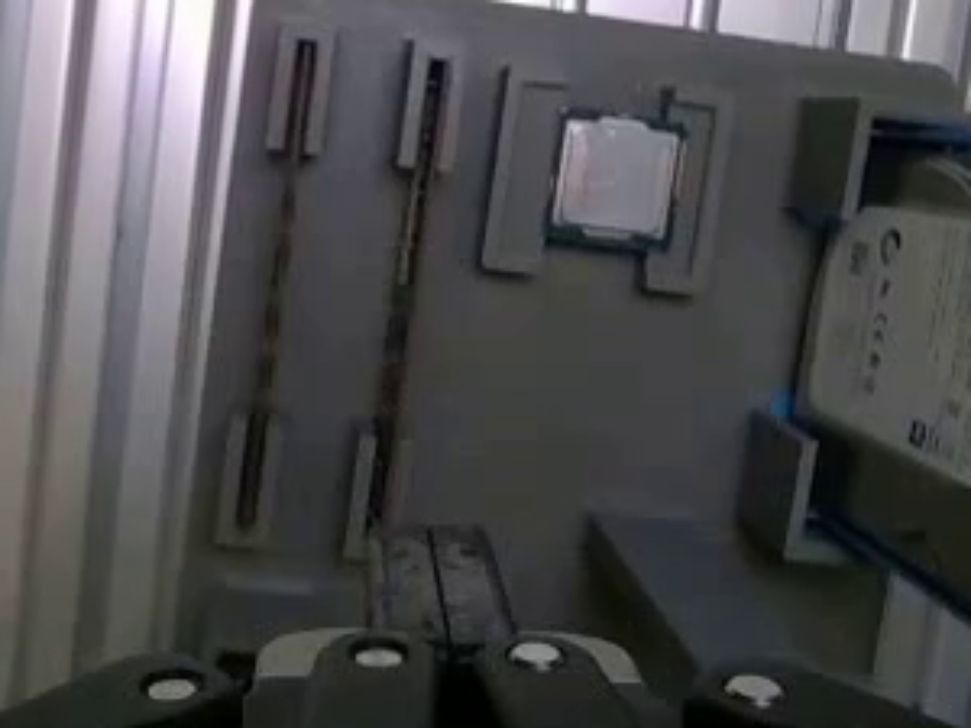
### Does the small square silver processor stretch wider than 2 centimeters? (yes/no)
Yes.

